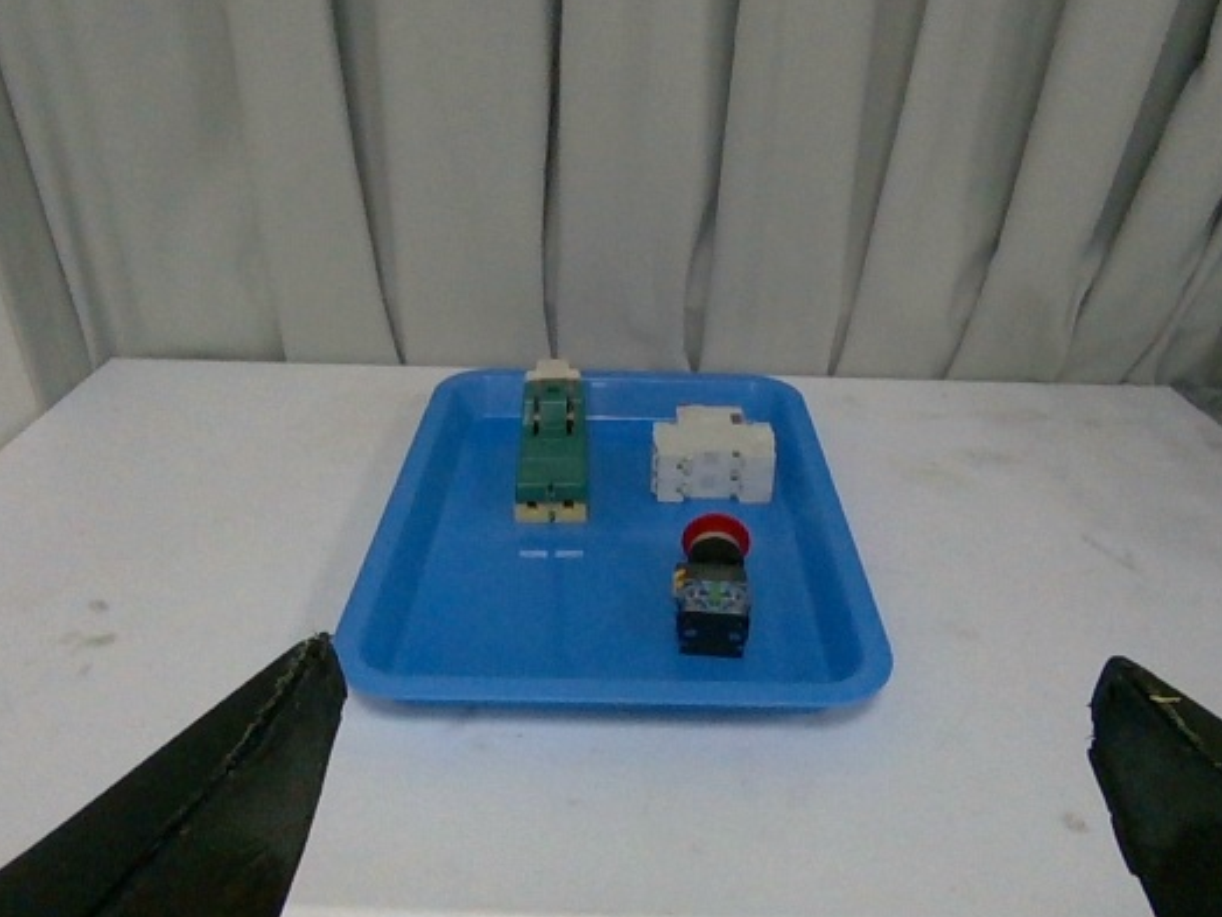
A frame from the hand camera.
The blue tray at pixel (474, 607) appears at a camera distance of 50.6 cm.
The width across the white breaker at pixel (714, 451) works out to 7.6 cm.
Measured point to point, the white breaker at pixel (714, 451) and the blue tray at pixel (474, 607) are 17.8 cm apart.
